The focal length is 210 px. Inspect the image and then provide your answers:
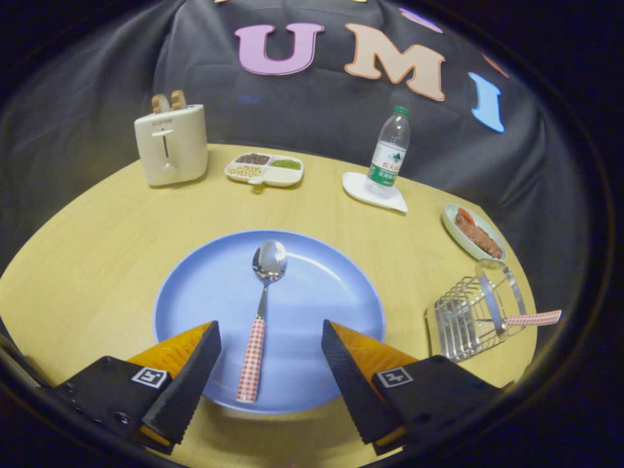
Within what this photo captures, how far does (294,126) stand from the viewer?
57.9 centimetres

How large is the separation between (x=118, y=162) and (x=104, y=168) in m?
0.067

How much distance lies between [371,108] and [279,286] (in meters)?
0.619

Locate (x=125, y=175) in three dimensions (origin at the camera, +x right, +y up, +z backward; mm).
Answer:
(-450, 180, -357)

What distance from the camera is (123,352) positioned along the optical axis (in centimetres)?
11.0

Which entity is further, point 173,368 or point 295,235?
point 295,235

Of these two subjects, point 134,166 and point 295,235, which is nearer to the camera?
point 295,235

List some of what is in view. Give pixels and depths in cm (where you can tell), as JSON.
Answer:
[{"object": "white coaster", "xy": [361, 188], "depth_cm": 45.3}, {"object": "counter", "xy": [85, 260]}, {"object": "blue plate", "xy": [202, 286], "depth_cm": 18.8}, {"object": "wire cutlery holder", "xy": [465, 322]}]

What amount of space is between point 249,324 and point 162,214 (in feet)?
0.797

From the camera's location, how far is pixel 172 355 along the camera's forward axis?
0.076 m

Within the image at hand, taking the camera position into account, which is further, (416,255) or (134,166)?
(134,166)

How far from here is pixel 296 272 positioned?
0.755 feet

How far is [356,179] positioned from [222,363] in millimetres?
472

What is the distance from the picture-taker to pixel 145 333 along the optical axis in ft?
0.452

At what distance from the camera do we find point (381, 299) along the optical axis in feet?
0.756

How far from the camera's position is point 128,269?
0.609 feet

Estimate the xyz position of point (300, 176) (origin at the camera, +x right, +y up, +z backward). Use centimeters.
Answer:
(-2.0, 13.1, -40.9)

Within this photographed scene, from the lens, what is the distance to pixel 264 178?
379mm
